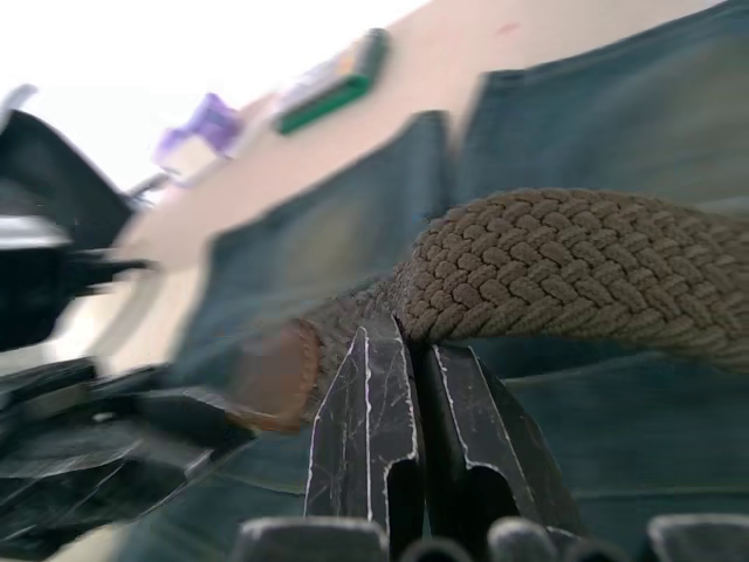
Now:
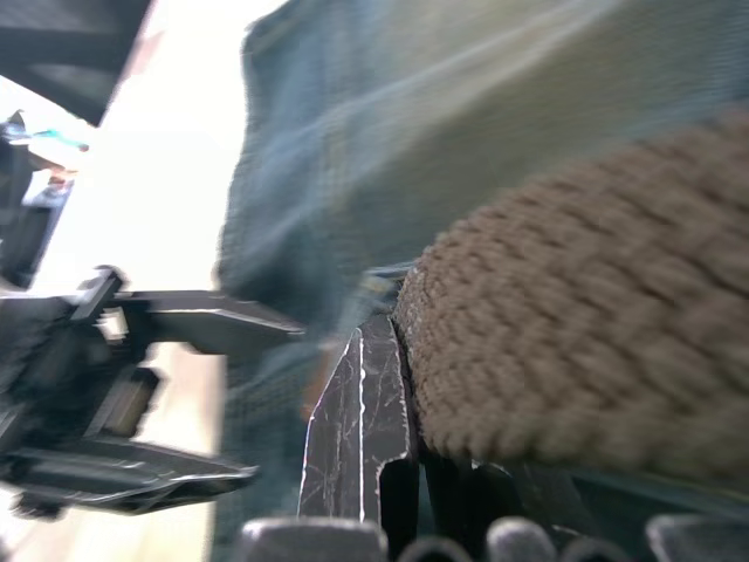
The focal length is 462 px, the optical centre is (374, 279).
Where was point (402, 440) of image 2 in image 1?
on the gripper
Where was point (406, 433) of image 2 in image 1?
on the gripper
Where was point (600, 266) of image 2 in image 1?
on the gripper
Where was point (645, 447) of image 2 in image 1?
on the gripper
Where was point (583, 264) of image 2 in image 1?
on the gripper
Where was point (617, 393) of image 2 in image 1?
on the gripper
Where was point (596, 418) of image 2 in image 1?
on the gripper
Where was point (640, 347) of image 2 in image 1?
on the gripper
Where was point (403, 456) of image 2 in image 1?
on the gripper
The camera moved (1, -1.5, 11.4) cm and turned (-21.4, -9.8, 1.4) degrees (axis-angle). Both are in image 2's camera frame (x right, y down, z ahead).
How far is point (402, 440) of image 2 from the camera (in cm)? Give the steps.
Match in image 1: it moves with the camera, so can't triangulate
Estimated depth ≈ 6.0 cm
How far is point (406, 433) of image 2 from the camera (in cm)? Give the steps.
Match in image 1: it moves with the camera, so can't triangulate
Estimated depth ≈ 6.0 cm
